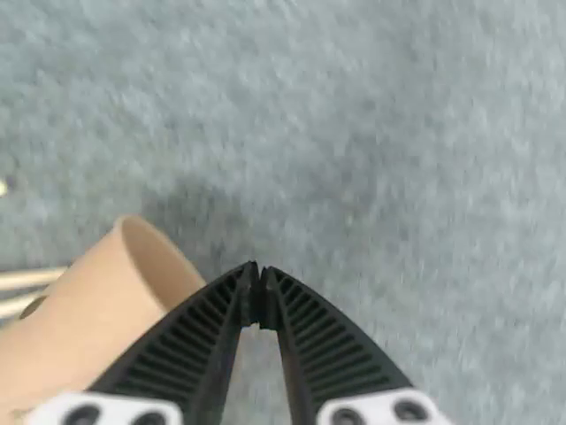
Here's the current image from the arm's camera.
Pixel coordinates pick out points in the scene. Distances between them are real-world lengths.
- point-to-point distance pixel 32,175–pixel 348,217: 6.4 in
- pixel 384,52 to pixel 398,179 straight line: 2.9 in
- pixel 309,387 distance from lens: 3.3 in
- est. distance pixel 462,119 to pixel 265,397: 8.2 in
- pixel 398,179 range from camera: 9.6 in
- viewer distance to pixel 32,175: 7.2 in
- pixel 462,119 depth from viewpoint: 10.0 in
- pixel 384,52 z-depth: 9.1 in
